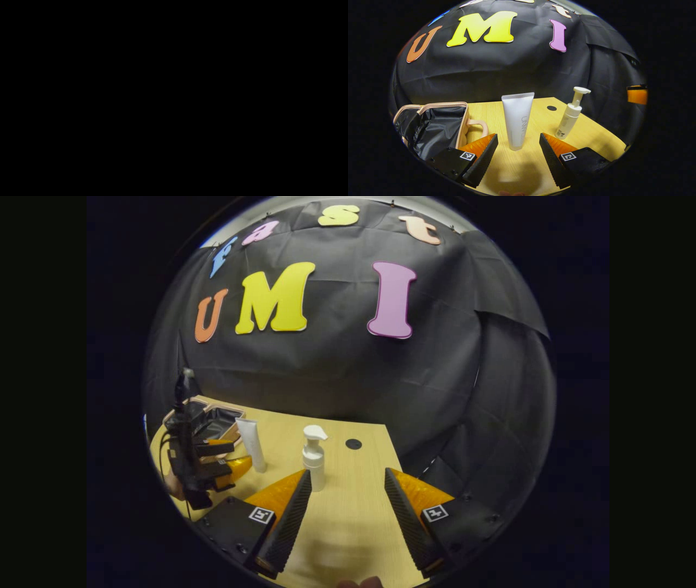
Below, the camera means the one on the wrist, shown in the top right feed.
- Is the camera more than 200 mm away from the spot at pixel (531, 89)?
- yes
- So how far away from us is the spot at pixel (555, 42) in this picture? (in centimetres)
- about 39.9 cm
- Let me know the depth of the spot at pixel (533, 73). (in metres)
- about 0.455 m
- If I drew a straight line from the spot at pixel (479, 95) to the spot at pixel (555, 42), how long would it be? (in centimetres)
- about 57.4 cm
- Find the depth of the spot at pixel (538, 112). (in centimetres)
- about 38.4 cm
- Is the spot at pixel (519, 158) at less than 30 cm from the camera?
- yes
